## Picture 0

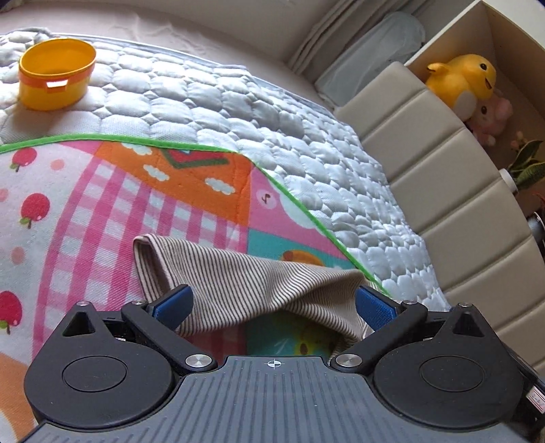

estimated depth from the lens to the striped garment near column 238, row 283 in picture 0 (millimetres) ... 216
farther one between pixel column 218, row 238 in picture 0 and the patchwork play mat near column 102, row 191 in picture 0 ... pixel column 218, row 238 in picture 0
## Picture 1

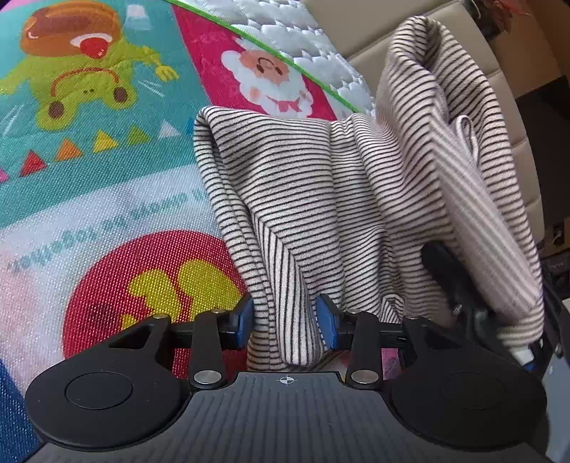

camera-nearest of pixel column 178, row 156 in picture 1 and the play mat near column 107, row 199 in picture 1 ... play mat near column 107, row 199 in picture 1
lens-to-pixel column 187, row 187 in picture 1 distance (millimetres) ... 150
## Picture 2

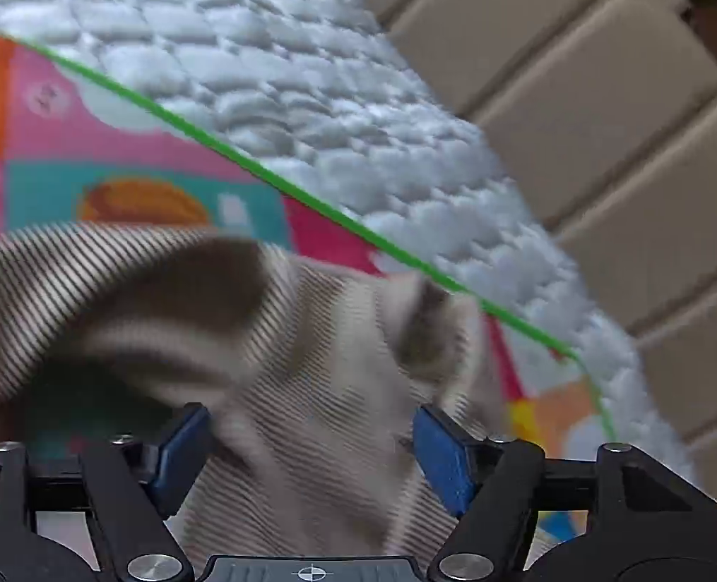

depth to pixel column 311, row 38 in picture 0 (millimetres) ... 1204
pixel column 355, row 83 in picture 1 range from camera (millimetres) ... 454
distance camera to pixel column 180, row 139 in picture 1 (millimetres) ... 155
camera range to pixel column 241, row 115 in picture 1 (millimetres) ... 144
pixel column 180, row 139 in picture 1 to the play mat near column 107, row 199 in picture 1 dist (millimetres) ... 65
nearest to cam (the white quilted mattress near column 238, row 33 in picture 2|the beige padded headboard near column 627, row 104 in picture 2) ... white quilted mattress
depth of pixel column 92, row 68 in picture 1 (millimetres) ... 113
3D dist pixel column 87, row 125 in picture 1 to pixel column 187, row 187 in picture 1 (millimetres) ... 74
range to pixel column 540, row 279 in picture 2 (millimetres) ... 580
